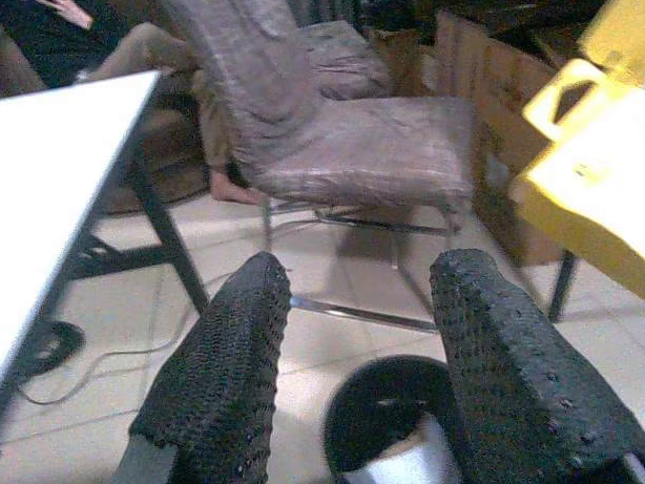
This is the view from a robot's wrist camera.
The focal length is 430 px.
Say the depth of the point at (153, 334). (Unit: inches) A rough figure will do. About 45 inches.
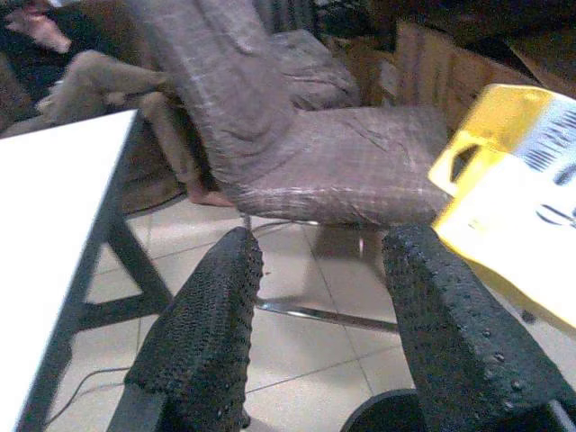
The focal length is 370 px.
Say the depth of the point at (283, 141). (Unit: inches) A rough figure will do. About 35 inches.
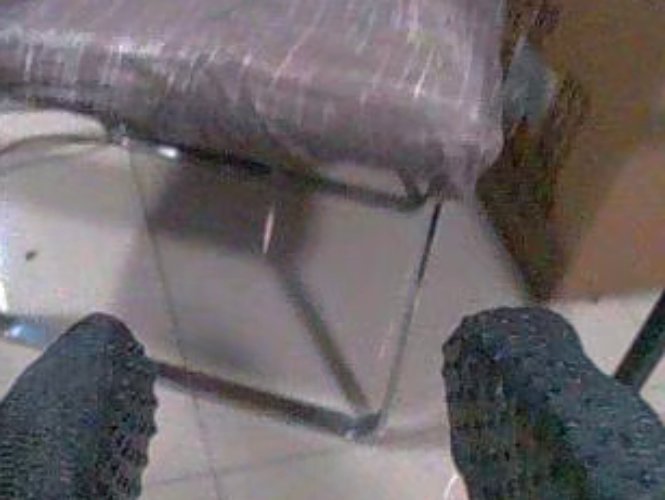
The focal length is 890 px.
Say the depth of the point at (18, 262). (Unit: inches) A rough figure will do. About 41 inches.
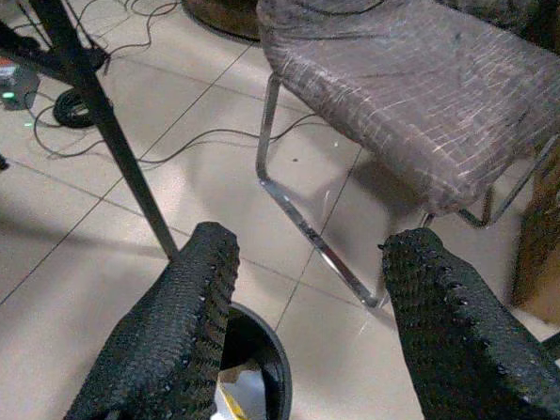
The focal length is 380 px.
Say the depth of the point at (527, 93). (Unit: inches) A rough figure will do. About 22 inches.
